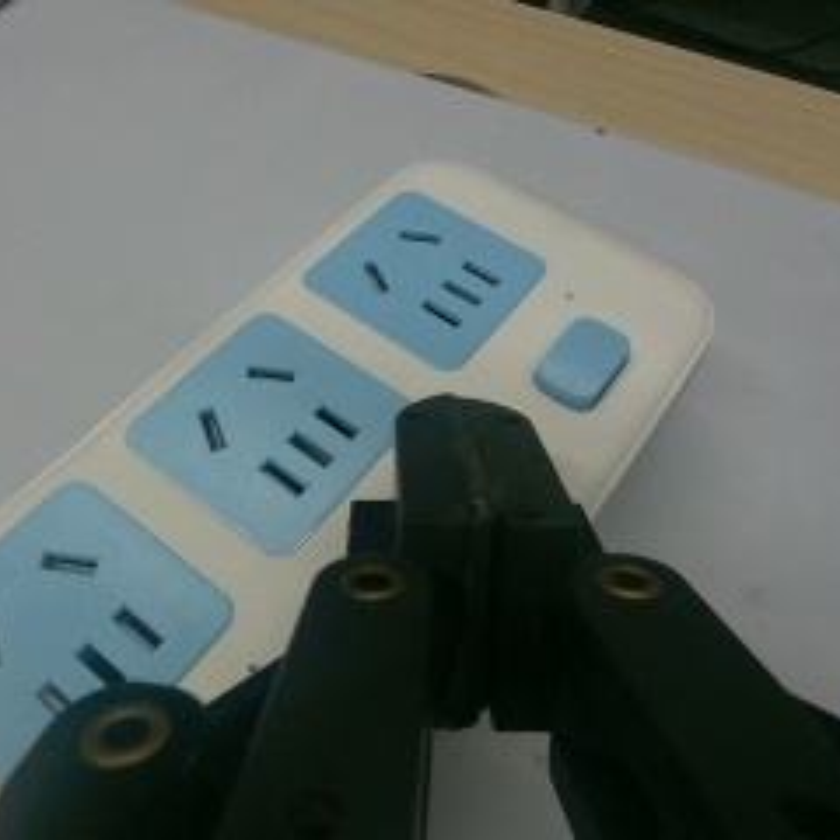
The real width of the small blue switch is roughly 11mm.
The camera sees the small blue switch at a depth of 128mm.
The distance from the camera to the power strip is 139mm.
